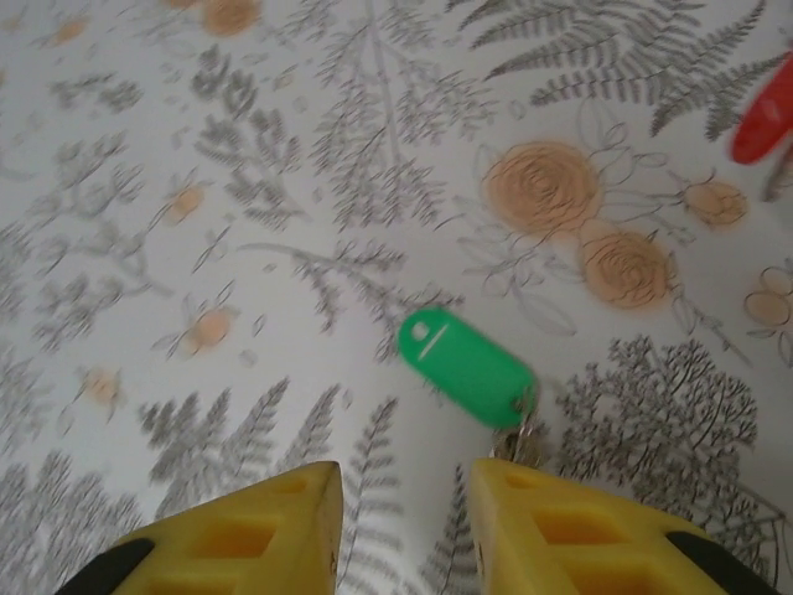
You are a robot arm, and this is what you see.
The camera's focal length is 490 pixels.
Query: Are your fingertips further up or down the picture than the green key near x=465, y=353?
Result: down
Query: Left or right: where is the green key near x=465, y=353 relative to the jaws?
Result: right
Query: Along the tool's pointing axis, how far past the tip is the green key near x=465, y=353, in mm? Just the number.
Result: 61
